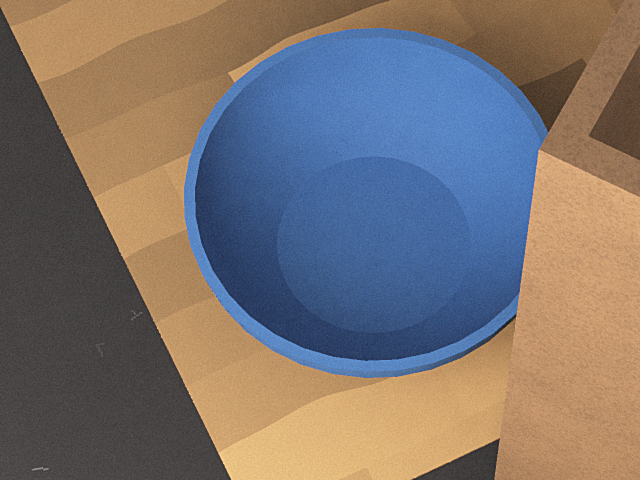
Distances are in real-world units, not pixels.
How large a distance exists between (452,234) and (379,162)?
31 mm

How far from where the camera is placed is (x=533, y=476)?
1.979 ft

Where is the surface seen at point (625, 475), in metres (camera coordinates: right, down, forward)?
(0.073, 0.056, 0.569)

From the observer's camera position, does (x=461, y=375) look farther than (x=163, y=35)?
No

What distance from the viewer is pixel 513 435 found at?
1.920 feet

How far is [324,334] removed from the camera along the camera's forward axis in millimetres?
661

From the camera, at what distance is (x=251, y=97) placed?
66.7cm

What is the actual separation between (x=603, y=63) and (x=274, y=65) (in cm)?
22.1

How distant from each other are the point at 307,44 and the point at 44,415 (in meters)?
0.126

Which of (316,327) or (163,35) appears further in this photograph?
(163,35)

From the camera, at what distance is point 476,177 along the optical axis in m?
0.678

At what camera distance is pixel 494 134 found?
67.2 cm

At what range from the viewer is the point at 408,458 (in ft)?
2.145

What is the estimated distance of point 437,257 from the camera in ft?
2.211

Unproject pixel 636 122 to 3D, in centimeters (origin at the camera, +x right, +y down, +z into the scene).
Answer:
(6.6, -2.5, 50.3)

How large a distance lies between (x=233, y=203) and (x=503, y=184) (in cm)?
7.6

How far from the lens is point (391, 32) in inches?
26.27

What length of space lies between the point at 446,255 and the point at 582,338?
164 millimetres

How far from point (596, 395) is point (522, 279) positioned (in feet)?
0.155

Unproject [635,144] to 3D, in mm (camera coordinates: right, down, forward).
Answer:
(68, -21, 518)
